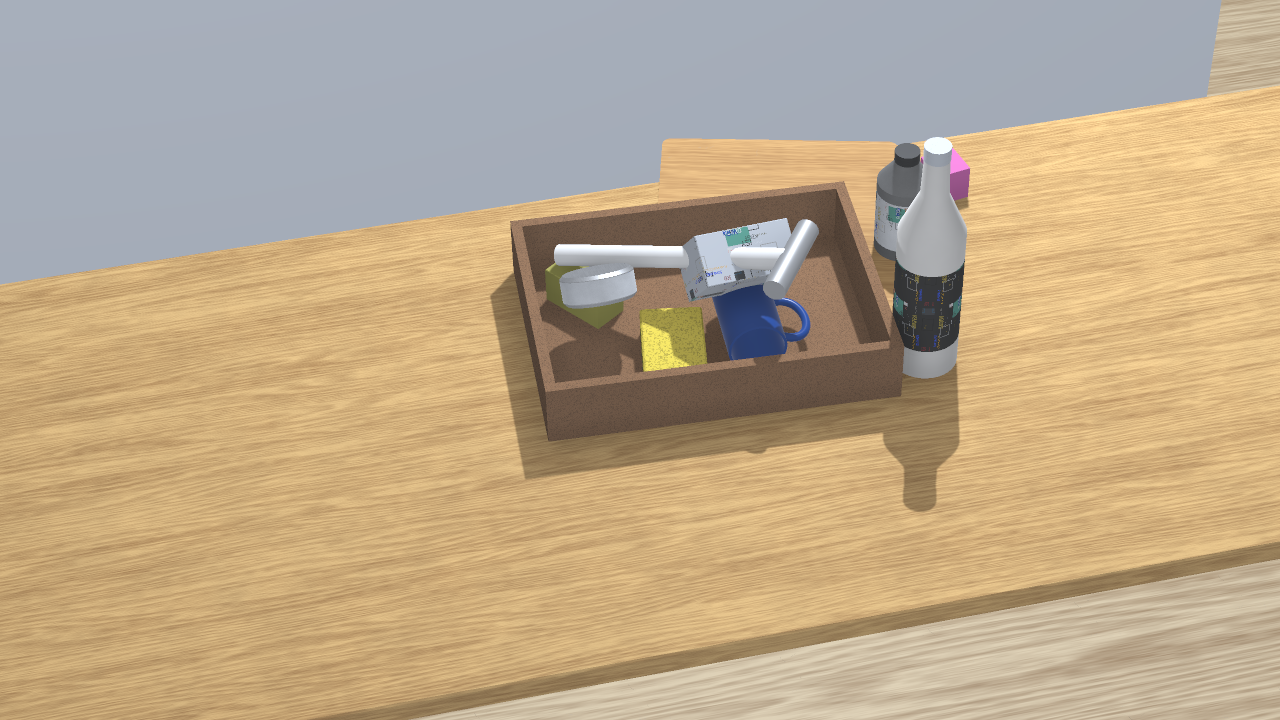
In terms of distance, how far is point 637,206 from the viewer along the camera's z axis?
10.104 feet

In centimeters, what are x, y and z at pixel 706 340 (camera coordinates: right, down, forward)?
(7.6, -2.2, 300.9)

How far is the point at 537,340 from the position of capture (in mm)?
2907

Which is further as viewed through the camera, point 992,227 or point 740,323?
point 992,227

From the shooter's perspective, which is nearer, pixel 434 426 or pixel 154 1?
pixel 434 426

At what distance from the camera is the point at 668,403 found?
288.5cm

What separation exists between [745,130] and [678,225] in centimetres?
61.6

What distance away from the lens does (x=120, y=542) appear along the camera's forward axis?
110.03 inches

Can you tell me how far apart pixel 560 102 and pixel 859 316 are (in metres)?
0.718

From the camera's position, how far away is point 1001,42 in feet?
12.068

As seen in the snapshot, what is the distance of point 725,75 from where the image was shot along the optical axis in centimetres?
360.8

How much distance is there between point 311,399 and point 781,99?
3.253 ft

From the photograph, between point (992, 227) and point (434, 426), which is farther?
point (992, 227)

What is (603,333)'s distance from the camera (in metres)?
3.022

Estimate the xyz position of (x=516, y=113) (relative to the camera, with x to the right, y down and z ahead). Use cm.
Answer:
(-16.9, -33.7, 357.2)

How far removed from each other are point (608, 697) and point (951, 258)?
47.92 inches

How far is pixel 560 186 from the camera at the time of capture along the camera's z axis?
12.047ft
